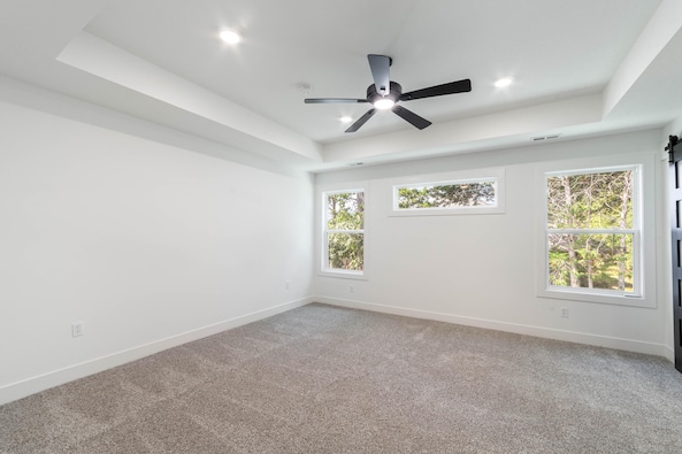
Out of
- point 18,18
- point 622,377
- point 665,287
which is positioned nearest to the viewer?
point 18,18

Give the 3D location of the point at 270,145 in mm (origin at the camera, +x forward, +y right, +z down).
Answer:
(4004, -913, -1056)

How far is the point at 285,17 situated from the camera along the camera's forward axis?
2067mm

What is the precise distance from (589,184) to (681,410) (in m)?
2.49

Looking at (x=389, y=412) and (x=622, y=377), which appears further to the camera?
(x=622, y=377)

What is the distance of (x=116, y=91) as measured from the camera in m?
2.56

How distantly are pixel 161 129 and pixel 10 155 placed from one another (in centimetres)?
128

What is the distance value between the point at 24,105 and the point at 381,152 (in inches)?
145

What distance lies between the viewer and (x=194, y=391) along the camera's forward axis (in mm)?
2465

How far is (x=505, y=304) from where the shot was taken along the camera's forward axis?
4.10 m

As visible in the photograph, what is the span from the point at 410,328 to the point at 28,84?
459 cm

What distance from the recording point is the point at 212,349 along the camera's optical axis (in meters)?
3.35

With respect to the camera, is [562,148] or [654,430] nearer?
[654,430]

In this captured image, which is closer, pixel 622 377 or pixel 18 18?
pixel 18 18

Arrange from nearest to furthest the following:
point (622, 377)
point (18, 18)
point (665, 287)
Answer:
point (18, 18)
point (622, 377)
point (665, 287)

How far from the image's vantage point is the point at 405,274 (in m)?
4.84

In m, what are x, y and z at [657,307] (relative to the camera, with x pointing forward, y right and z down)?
(3.37, 3.39, 0.86)

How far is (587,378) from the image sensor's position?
9.08 feet

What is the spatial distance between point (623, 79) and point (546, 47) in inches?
29.3

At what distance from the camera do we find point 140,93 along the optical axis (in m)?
2.60

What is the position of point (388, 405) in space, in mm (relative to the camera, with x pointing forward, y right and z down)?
(2315, 350, 1335)

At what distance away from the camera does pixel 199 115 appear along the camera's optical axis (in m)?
3.07

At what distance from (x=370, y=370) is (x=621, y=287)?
3.13m
